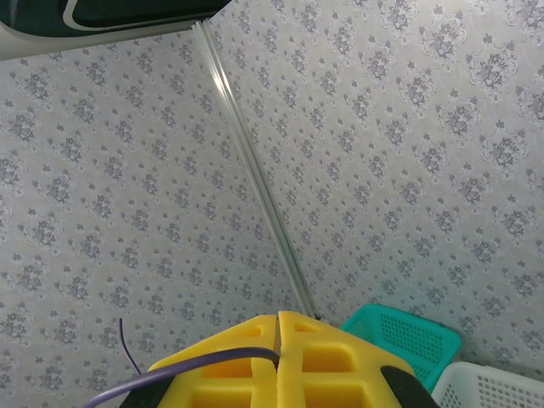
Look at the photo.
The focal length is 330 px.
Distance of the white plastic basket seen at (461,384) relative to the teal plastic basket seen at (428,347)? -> Approximately 13.7 centimetres.
